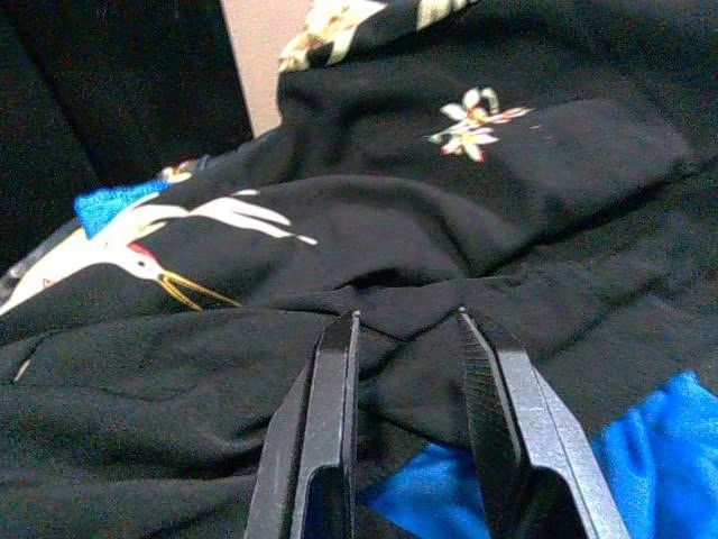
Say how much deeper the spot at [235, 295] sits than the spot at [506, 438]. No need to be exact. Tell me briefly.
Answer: 10 centimetres farther.
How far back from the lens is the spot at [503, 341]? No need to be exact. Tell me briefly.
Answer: Roughly 9 centimetres.
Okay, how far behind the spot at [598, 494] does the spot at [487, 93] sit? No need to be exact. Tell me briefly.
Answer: Roughly 15 centimetres farther from the camera.
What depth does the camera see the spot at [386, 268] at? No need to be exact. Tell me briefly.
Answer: Approximately 18 centimetres.
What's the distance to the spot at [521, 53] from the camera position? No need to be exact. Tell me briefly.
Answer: It's about 21 centimetres away.
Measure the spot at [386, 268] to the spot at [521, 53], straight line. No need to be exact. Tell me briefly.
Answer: About 13 centimetres.
